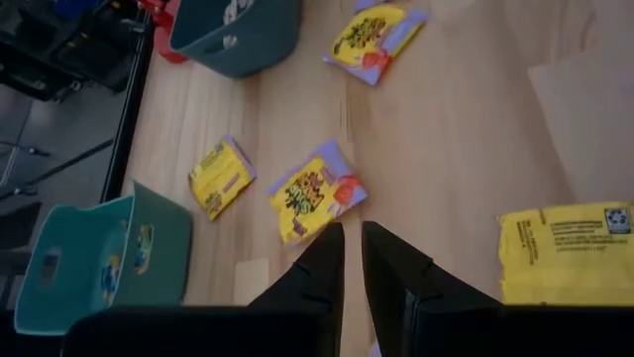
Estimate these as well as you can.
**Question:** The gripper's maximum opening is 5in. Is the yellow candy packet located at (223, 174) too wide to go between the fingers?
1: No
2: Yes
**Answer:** 1

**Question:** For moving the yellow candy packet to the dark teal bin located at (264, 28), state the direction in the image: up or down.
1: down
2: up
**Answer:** 2

